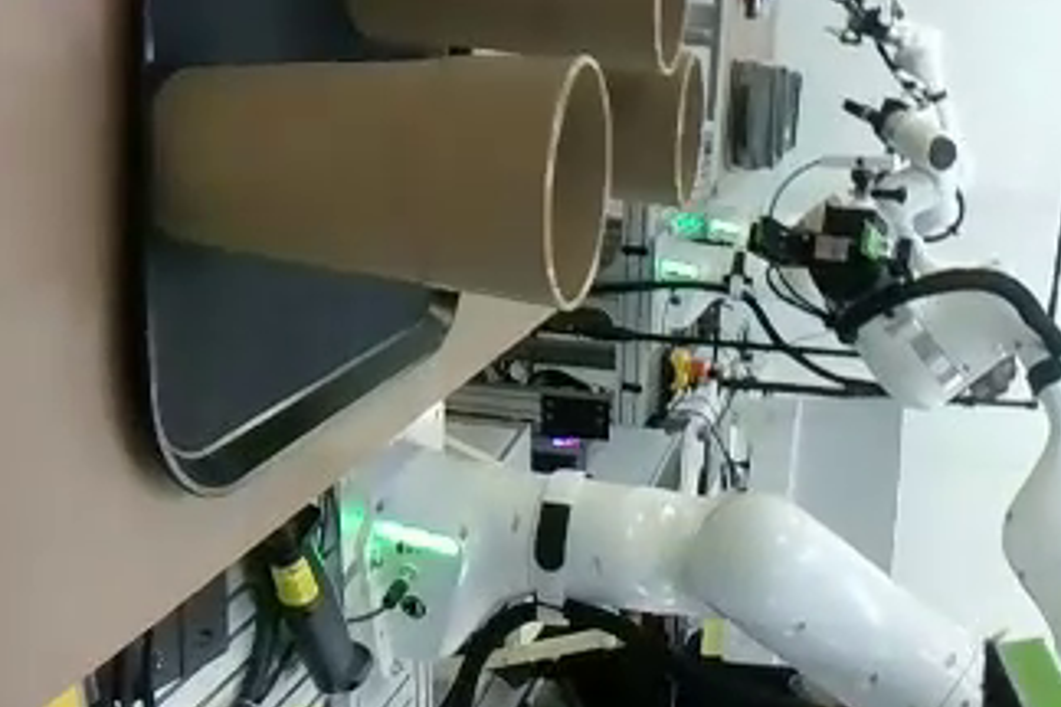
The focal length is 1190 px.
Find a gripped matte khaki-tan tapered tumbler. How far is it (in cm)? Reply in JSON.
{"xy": [453, 175], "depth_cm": 36.6}
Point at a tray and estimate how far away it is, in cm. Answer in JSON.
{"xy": [257, 348], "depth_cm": 49.7}
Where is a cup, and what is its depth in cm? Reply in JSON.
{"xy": [656, 109], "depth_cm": 60.5}
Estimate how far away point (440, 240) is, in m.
0.375
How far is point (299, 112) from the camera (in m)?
0.381
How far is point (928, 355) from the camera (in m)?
1.142
